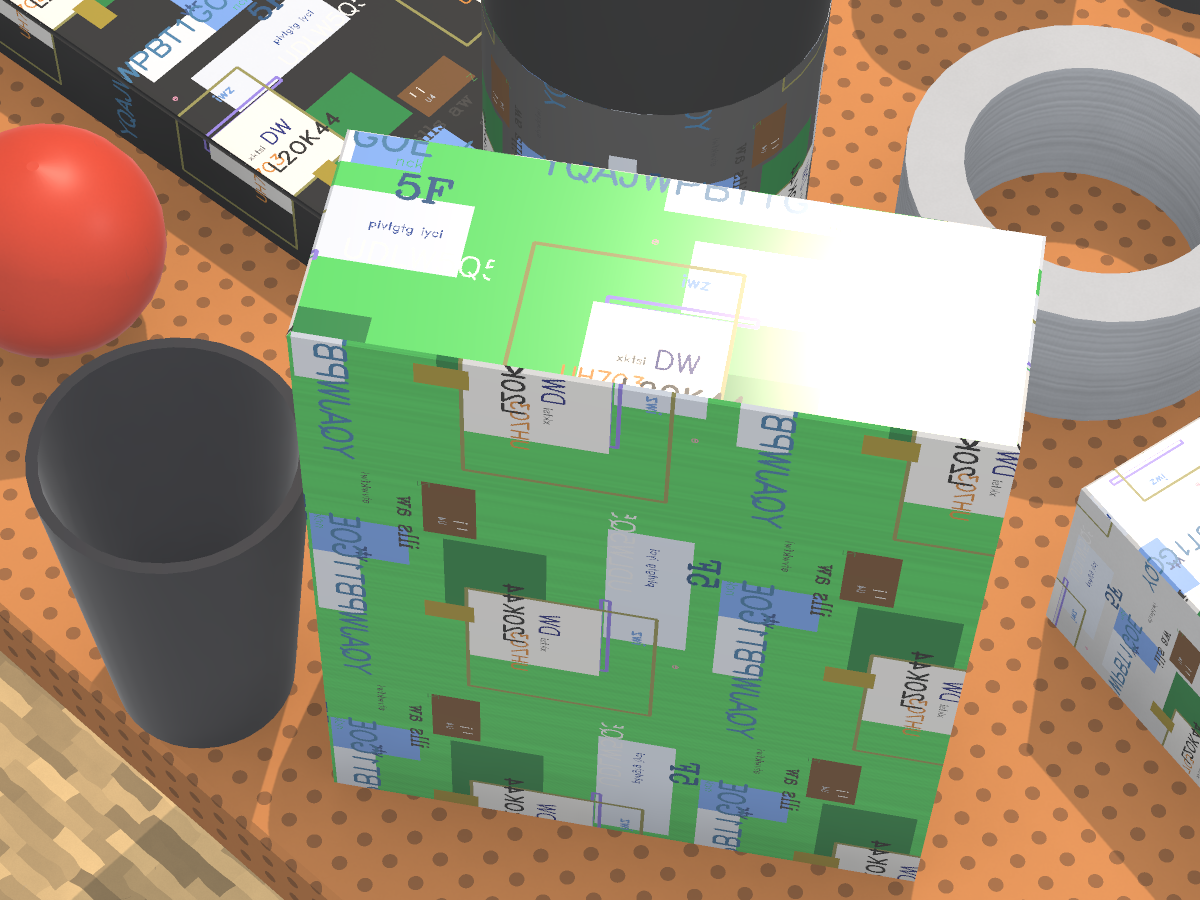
Q1. Given 420 mm, is the cup at (x=171, y=494) nearer the camera than that?
A1. No.

Q2. How far is the ball at (x=73, y=241) from where the picture was taken?
A2. Roughly 830 mm from the viewpoint.

Q3. Camera-to-box at (x=652, y=494) range?
A3. Around 662 mm.

Q4. I wonder if the spot at pixel (x=386, y=101) is further away from the camera than the spot at pixel (x=784, y=795).
A4. Yes.

